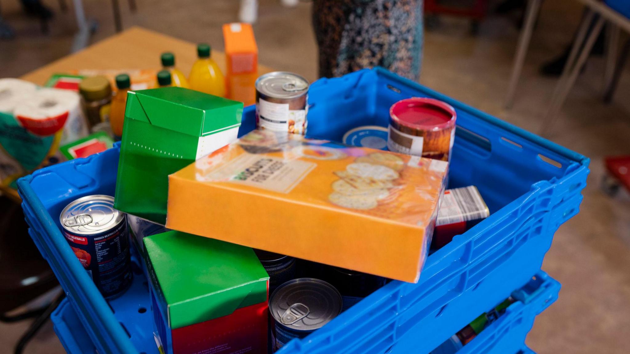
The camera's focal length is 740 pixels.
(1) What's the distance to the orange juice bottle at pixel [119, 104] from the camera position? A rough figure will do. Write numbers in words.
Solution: One thousand one hundred eighty-nine millimetres
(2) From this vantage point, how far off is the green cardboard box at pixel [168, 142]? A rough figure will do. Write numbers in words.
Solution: Seven hundred ninety-nine millimetres
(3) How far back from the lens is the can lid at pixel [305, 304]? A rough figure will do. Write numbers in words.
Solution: Seven hundred sixty-five millimetres
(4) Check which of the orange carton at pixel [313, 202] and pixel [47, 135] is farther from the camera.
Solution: Pixel [47, 135]
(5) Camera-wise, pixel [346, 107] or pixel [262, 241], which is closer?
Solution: Pixel [262, 241]
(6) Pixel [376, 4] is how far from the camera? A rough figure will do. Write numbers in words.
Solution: One thousand two hundred ninety millimetres
